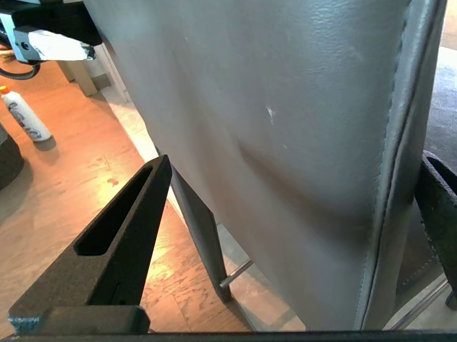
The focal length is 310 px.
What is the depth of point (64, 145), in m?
1.376
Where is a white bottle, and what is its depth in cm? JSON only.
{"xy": [21, 110], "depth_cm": 131.6}
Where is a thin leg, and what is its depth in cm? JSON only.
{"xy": [198, 216], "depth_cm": 53.4}
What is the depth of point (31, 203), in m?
1.124
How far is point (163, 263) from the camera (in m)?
0.877
